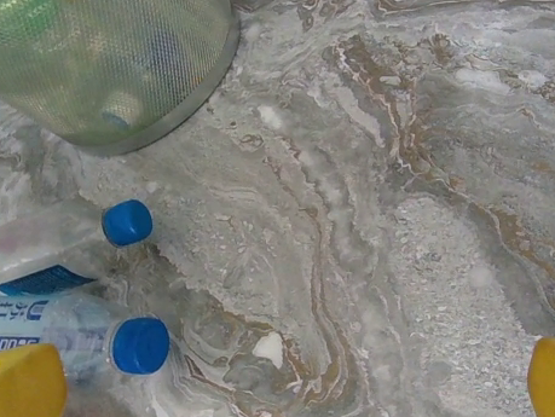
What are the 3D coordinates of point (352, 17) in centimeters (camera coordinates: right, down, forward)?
(6.3, -16.0, 38.5)

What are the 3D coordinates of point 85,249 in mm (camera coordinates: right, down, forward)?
(-136, 29, 339)

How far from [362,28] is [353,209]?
0.17 meters

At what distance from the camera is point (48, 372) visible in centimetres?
9.3

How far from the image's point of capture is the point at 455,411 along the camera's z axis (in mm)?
229

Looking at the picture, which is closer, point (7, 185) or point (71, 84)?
point (71, 84)

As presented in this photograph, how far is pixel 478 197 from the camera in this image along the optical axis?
271mm

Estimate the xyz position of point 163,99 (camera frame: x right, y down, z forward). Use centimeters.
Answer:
(-9.3, -9.0, 38.8)

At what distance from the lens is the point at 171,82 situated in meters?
0.38

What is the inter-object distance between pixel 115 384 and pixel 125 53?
0.761ft

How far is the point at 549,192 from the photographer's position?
25.4 centimetres

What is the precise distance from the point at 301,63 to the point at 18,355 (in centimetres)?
34.0

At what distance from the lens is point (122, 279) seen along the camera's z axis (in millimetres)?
361

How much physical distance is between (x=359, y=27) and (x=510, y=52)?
0.402 ft

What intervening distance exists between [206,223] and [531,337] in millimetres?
222

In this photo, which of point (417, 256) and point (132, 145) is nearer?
point (417, 256)

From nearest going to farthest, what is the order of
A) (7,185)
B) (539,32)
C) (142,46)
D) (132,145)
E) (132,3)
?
(539,32), (132,3), (142,46), (132,145), (7,185)

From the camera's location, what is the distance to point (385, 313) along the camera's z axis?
26.5 cm

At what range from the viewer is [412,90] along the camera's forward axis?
32.5 cm

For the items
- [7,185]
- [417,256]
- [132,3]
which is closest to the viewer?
[417,256]

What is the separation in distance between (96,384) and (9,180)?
0.27 meters

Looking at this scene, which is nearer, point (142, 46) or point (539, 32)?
point (539, 32)

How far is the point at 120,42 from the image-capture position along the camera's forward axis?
337mm
